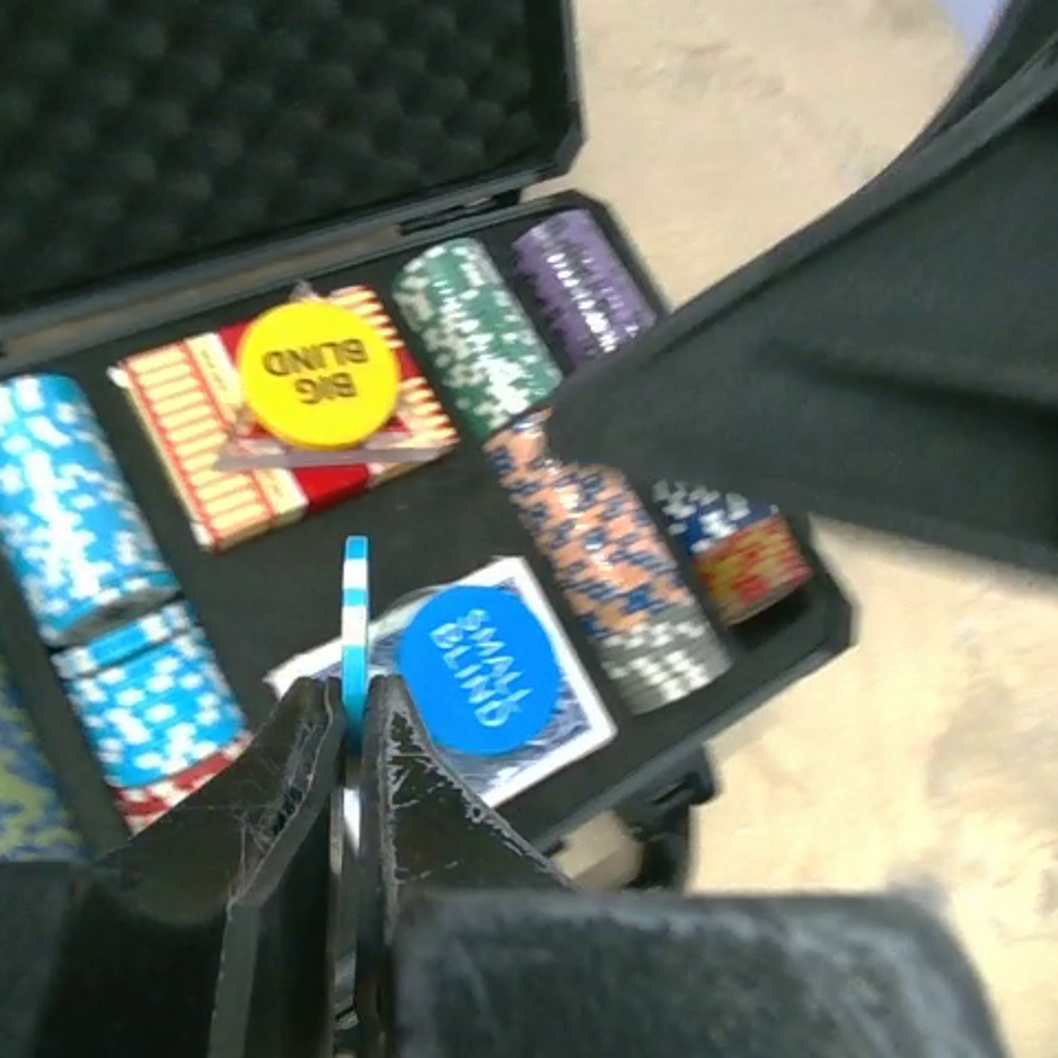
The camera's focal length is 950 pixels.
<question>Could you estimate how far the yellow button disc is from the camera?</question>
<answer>That's 11.5in.</answer>
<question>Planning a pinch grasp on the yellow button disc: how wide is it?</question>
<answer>Close to 1.9in.</answer>
